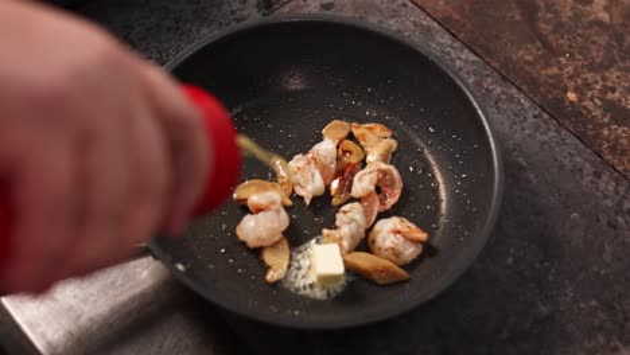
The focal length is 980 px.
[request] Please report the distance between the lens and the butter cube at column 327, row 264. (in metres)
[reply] Roughly 0.692 m.
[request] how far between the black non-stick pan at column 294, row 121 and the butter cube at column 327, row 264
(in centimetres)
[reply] Best guess: 15.9 cm.
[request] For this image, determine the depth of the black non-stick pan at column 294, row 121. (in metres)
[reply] Roughly 0.807 m.
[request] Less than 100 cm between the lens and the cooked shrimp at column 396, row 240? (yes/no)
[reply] yes
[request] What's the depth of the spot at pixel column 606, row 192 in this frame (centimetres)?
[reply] Close to 78.5 cm.
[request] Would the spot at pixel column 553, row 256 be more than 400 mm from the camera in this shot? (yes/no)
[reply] yes
